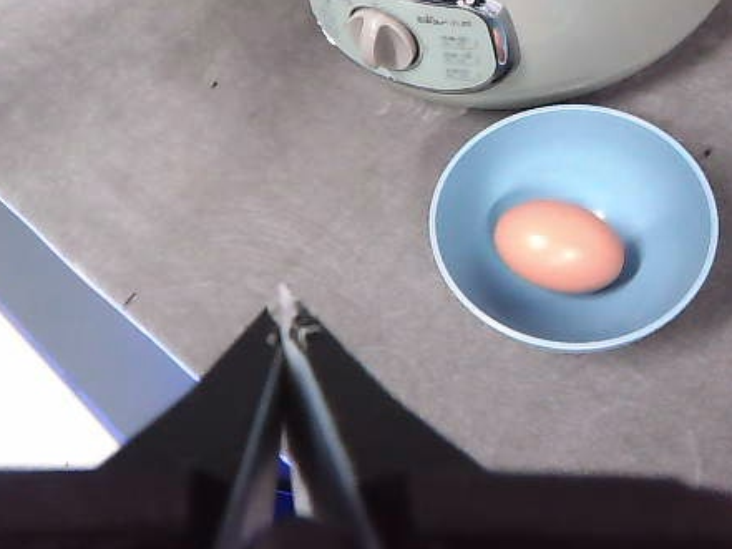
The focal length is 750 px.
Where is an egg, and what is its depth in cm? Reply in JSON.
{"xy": [558, 244], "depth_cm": 34.9}
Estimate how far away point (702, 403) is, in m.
0.334
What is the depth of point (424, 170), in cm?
43.3
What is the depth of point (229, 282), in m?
0.438
